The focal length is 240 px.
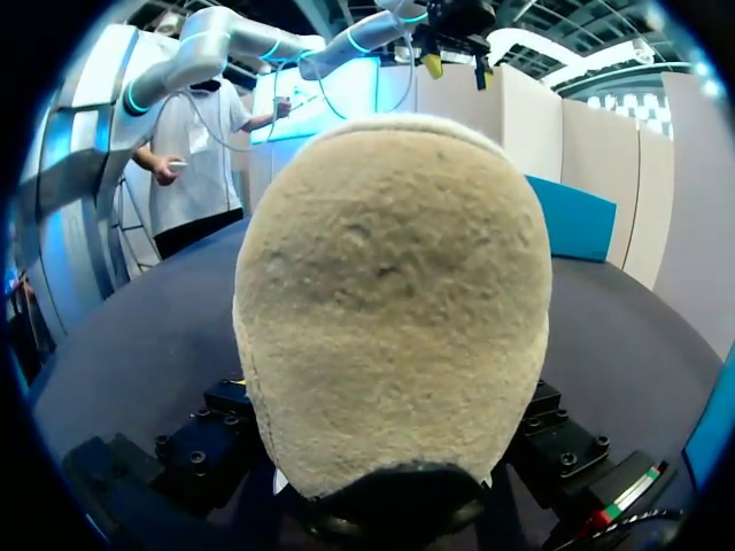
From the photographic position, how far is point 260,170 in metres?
1.730

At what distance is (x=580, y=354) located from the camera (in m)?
0.148

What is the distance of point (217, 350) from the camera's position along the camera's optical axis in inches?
5.78

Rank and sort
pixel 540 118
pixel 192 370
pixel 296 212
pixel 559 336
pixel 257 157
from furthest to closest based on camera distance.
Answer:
pixel 257 157
pixel 540 118
pixel 559 336
pixel 192 370
pixel 296 212

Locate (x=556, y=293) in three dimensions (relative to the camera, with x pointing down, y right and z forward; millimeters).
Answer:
(14, 218, 248)

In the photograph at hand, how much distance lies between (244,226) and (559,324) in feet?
2.109

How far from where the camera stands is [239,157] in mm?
1716

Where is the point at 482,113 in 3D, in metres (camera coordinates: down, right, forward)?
(-1.223, 0.718, 1.323)

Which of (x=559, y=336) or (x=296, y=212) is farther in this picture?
(x=559, y=336)

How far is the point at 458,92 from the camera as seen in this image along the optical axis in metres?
1.342

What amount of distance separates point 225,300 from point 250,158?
2107 millimetres

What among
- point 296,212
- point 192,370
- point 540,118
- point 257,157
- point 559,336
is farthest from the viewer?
point 257,157

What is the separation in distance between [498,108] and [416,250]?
6.218ft

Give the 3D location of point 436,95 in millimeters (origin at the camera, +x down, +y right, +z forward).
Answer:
(-1448, 416, 1434)

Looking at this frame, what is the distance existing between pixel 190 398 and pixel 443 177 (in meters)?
0.173

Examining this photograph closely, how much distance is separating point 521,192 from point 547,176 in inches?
85.60

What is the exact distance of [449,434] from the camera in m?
0.043

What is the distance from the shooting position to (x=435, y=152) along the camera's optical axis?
0.040m

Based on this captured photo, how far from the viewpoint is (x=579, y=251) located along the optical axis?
379 millimetres

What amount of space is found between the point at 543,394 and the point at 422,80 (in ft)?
7.076

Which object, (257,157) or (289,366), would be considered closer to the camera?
(289,366)

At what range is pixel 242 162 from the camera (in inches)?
68.78
